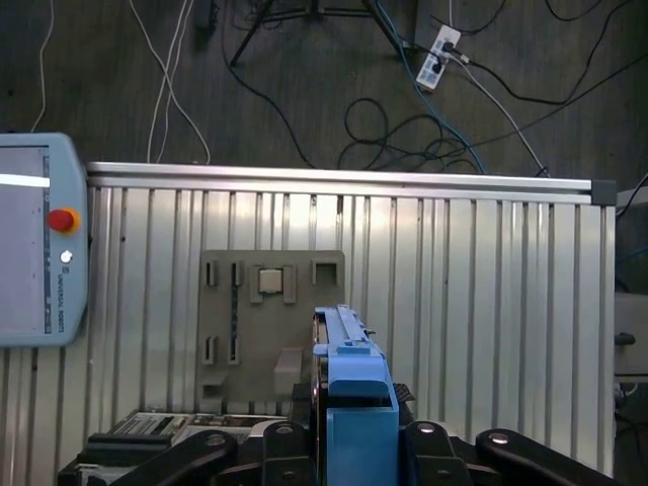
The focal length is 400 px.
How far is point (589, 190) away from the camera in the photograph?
0.604 metres

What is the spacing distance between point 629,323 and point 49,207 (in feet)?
4.432

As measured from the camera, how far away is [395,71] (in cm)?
145.7

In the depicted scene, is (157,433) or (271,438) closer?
(271,438)

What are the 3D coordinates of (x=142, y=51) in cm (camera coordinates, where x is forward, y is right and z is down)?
(144.7, -65.2, -71.5)

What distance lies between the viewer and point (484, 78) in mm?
1467

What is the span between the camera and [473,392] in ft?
1.936

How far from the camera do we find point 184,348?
586mm

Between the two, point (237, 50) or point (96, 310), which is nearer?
point (96, 310)

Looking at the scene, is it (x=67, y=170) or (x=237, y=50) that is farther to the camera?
(x=237, y=50)

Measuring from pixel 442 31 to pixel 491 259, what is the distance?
1.181 m

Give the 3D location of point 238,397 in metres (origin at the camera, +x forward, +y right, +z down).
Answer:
(0.572, -0.119, 0.214)

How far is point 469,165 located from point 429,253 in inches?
38.73

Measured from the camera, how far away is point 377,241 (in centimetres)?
59.8

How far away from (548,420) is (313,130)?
1153 millimetres

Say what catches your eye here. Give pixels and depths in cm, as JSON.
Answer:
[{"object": "square chip", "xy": [269, 279], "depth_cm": 57.4}, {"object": "disk", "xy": [350, 349], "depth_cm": 13.9}, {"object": "teach pendant", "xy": [31, 244], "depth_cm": 55.2}, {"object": "grey fixture plate", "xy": [238, 334], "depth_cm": 57.7}]

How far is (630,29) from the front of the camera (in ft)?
4.883

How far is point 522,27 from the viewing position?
147.5 centimetres
